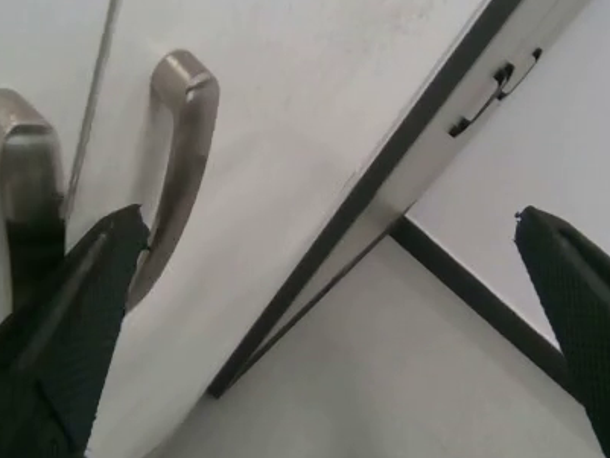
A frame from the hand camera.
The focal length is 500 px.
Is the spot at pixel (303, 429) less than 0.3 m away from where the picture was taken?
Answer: No.
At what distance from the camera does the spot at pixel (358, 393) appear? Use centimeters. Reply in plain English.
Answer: Along the camera's viewing axis, the spot at pixel (358, 393) is 92.3 cm out.
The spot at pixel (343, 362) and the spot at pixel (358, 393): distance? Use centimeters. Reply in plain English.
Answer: A straight line from the spot at pixel (343, 362) to the spot at pixel (358, 393) would be 6.3 cm long.
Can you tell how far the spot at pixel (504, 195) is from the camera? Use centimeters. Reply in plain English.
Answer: Measured from the camera, the spot at pixel (504, 195) is 106.1 cm away.
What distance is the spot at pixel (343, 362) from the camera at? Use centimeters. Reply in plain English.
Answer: The spot at pixel (343, 362) appears at a camera distance of 95.1 cm.
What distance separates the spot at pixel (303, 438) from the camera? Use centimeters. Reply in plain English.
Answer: The range from the camera to the spot at pixel (303, 438) is 81.5 cm.
